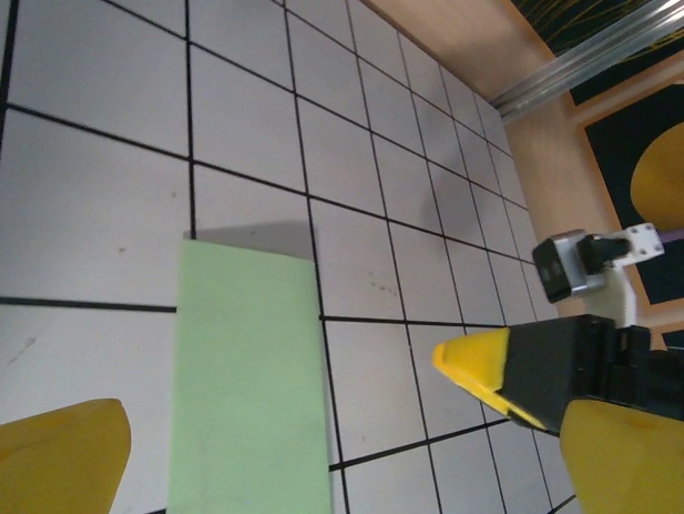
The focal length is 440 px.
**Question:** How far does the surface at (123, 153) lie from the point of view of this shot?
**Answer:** I'd estimate 25 cm.

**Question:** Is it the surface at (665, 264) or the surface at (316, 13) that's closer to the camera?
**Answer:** Going with the surface at (316, 13).

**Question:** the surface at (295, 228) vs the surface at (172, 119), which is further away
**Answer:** I'd go with the surface at (295, 228).

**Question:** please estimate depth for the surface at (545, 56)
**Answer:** I'd estimate 74 cm.

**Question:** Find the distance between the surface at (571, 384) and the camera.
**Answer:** Around 22 cm.

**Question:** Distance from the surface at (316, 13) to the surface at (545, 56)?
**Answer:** That's roughly 47 cm.

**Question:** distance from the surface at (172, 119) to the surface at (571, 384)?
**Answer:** roughly 28 cm

